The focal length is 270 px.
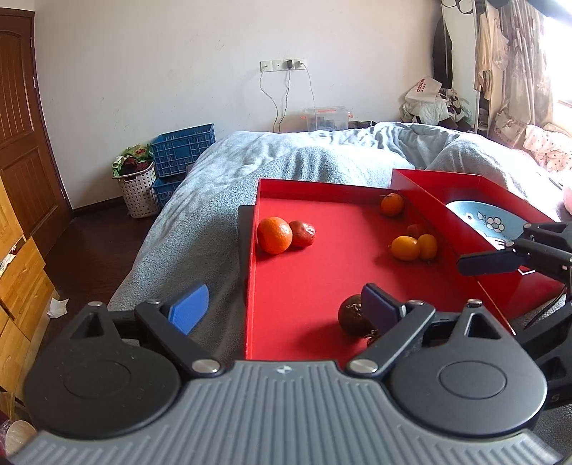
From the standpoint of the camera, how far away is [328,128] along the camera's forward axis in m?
1.860

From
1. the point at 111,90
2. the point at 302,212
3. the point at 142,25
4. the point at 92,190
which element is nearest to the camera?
the point at 302,212

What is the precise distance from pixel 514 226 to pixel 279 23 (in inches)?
80.13

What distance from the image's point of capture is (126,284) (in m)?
0.368

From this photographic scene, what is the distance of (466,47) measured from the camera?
152.7cm

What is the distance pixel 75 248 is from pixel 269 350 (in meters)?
2.073

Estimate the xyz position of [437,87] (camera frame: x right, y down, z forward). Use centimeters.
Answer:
(142.5, -129.3, 196.9)

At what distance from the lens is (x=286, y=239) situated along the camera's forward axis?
29.6 cm

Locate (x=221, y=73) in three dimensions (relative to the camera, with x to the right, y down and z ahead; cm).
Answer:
(-48.4, -113.8, 173.1)

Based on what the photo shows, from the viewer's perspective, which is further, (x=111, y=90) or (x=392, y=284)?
(x=111, y=90)

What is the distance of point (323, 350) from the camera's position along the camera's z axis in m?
0.200

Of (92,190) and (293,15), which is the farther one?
(92,190)

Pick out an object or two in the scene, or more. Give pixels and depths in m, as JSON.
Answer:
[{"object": "smaller red tray", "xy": [465, 190], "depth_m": 0.477}, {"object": "dark tomato", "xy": [352, 315], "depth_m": 0.197}, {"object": "grey blanket", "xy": [200, 222], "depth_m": 0.418}]

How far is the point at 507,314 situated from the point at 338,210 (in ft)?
0.959

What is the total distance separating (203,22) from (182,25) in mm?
164

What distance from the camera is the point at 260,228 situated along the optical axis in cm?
29.5

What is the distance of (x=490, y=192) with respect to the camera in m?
0.439

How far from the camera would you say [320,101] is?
6.488 ft
